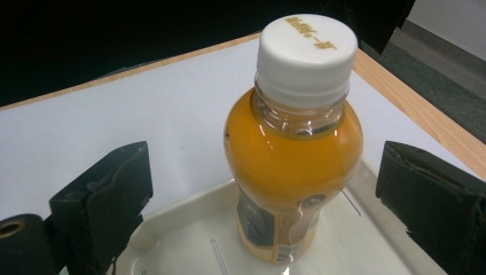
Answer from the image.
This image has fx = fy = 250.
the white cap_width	0.028 m
